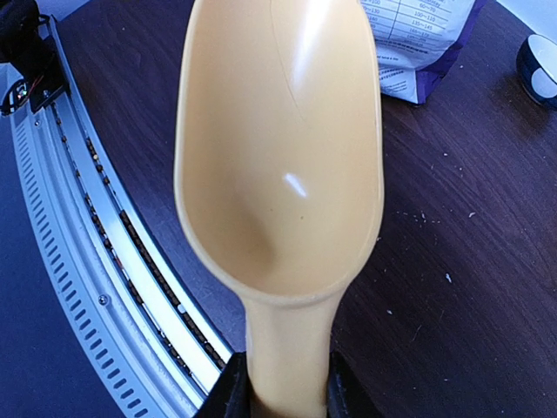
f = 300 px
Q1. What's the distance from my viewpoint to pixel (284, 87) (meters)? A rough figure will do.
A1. Roughly 0.09 meters.

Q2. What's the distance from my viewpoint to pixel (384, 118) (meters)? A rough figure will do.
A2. Roughly 0.28 meters.

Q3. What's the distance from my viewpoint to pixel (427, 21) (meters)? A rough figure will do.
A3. Roughly 0.16 meters.

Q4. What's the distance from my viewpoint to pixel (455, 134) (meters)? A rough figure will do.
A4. Roughly 0.28 meters.

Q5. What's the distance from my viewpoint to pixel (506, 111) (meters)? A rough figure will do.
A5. Roughly 0.29 meters.

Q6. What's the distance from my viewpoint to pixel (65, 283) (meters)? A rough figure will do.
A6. Roughly 0.24 meters.

